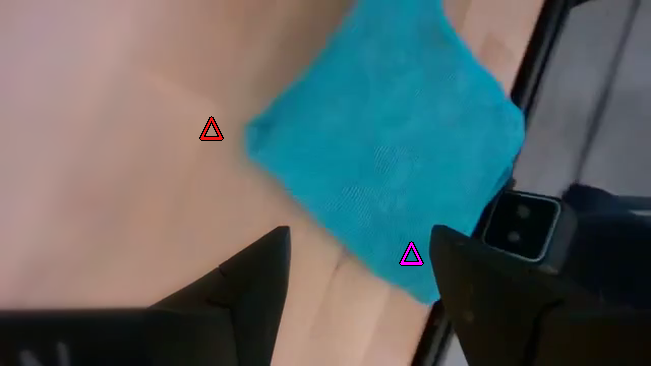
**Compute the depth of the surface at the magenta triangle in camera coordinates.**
7.7 inches

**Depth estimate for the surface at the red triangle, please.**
6.2 inches

